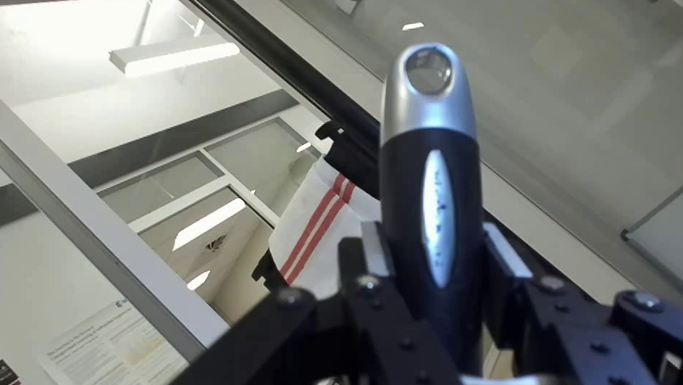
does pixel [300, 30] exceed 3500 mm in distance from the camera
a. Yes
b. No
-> b
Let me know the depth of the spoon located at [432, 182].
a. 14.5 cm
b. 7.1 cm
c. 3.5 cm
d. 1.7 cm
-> a
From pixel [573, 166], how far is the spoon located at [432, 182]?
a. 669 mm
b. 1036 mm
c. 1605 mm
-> c
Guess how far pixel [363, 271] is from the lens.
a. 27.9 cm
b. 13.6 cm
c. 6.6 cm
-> b
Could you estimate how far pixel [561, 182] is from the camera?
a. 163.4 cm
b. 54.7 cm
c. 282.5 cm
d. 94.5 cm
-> a
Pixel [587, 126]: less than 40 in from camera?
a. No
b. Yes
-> a
